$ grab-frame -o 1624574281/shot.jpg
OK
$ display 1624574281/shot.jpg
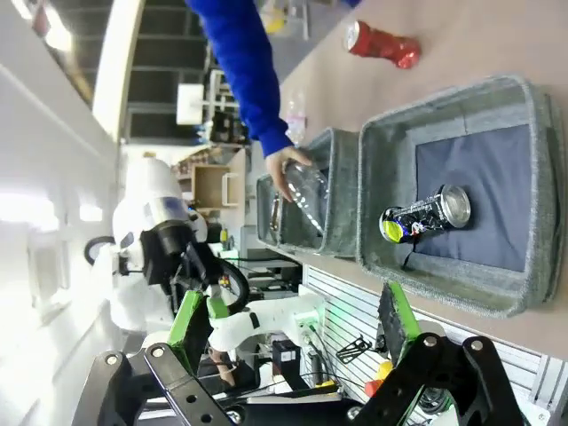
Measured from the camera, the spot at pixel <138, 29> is 187.4 inches away.
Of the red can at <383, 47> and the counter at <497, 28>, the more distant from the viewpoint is the red can.
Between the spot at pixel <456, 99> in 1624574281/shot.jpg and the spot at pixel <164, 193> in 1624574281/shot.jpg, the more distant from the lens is the spot at pixel <164, 193> in 1624574281/shot.jpg.
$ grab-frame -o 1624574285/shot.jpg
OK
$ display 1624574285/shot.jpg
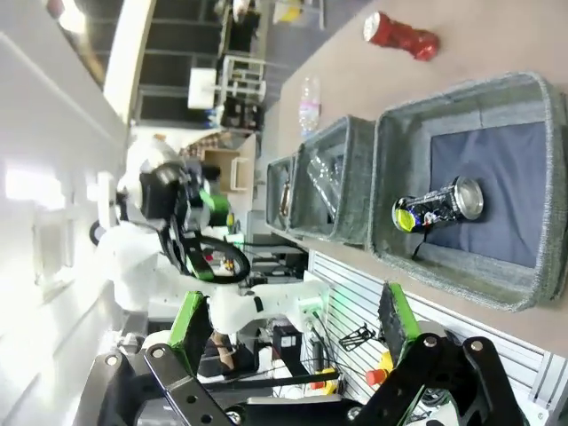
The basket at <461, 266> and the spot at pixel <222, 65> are 218.7 inches apart.
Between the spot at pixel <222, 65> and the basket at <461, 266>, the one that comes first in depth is the basket at <461, 266>.
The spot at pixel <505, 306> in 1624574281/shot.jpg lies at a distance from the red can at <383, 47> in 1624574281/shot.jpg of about 14.8 inches.
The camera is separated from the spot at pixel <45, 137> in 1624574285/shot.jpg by 90.2 inches.
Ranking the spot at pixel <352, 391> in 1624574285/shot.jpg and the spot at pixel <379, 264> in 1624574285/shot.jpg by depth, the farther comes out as the spot at pixel <352, 391> in 1624574285/shot.jpg.
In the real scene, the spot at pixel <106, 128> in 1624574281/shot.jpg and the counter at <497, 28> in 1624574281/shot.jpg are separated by 216.3 inches, point to point.
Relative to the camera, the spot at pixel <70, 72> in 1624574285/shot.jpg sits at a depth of 100.3 inches.
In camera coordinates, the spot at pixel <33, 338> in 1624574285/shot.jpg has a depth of 81.2 inches.
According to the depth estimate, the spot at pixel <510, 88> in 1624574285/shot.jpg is 9.9 inches from the camera.
